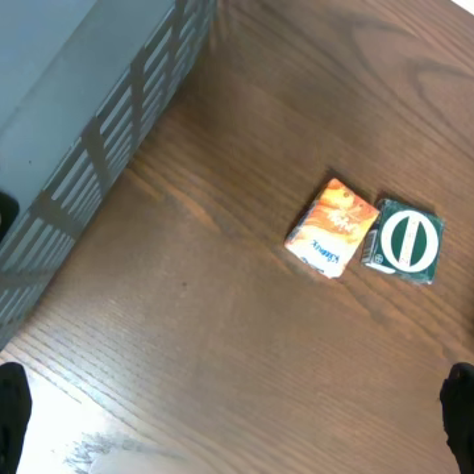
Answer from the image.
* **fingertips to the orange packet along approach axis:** 262 mm
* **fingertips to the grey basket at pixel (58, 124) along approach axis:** 107 mm
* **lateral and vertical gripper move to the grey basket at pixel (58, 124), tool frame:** left 71 mm, up 37 mm
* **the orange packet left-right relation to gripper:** right
